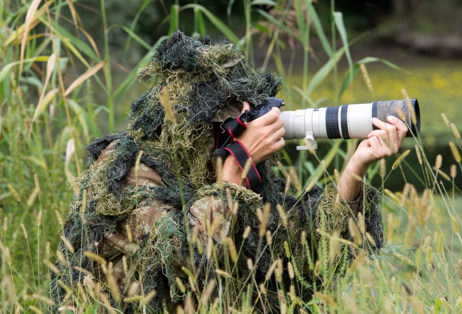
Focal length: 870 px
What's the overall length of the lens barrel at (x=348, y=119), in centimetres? About 32.1 centimetres, I think.
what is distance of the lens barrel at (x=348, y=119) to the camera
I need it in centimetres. Maybe 204.9 centimetres.
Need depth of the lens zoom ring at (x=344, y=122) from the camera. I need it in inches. Looks like 80.8 inches.
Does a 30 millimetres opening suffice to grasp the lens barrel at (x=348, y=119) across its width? no
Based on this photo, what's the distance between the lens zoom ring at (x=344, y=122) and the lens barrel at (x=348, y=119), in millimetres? About 11 millimetres.
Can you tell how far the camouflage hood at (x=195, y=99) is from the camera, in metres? The camouflage hood at (x=195, y=99) sits about 2.014 metres away.
